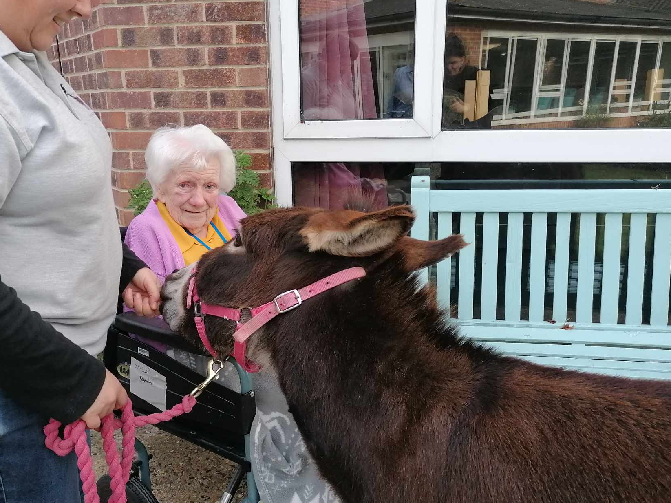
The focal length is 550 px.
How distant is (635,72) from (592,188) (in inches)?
39.3

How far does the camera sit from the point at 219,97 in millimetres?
3894

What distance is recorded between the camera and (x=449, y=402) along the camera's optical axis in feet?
5.07

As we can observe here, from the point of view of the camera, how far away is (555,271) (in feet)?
10.0

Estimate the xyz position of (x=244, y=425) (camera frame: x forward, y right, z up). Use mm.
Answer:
(2028, -340, -651)

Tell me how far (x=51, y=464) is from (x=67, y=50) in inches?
159

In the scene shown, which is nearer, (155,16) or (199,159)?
(199,159)

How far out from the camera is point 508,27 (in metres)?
3.83

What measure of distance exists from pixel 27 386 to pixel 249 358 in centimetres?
72

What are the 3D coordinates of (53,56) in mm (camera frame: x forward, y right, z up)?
(4752, -2487, 1716)

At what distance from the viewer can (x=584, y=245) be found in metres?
2.97

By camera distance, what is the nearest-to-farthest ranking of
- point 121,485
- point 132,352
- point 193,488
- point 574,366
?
point 121,485 → point 132,352 → point 574,366 → point 193,488

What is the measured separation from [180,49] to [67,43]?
135 centimetres

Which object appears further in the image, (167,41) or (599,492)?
(167,41)

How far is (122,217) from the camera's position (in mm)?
4311

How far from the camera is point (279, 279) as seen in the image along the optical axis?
5.80 feet

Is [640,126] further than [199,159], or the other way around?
[640,126]

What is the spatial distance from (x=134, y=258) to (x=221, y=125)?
2.04 meters

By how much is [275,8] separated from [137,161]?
59.7 inches

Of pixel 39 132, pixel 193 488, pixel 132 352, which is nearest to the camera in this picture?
pixel 39 132

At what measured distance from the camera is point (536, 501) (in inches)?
54.6

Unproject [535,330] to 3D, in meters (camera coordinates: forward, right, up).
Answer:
(3.02, 1.10, -0.43)

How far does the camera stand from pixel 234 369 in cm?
210
